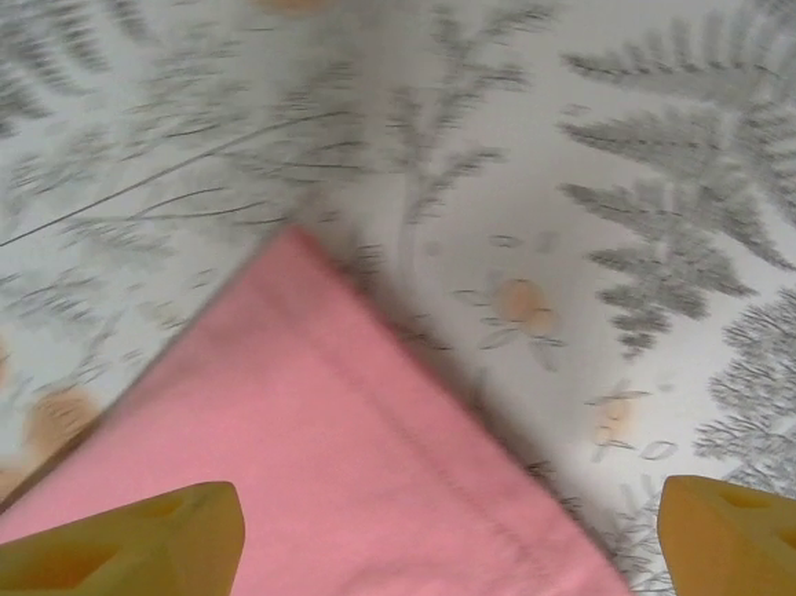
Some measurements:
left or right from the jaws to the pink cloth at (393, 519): Left.
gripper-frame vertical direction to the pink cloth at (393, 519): Down.
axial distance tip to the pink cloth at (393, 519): 5cm.
